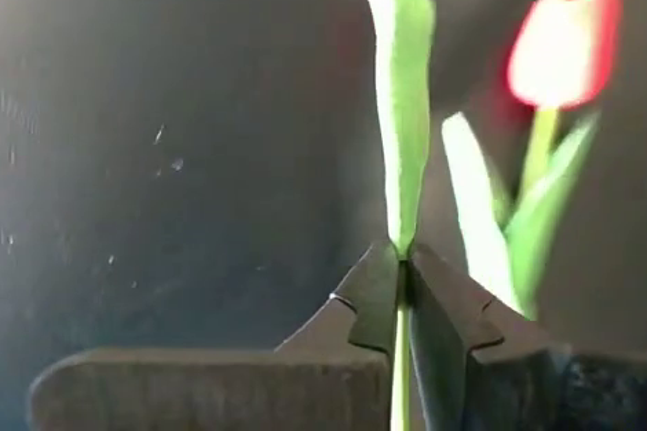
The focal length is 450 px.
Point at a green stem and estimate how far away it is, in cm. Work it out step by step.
Location: (544, 128)
Opposite edges: (531, 188), (549, 107)
Apparent span = √((549 − 531)² + (188 − 107)²) = 83 px
Physical span ≈ 3.5 cm
Distance from the camera = focal length × physical span ÷ apparent span = 450 × 3.5 ÷ 83 = 19.0 cm
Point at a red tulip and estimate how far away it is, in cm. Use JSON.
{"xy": [566, 44], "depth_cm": 16.7}
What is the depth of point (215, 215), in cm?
17.5
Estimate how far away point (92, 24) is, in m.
0.180
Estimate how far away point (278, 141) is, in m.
0.180
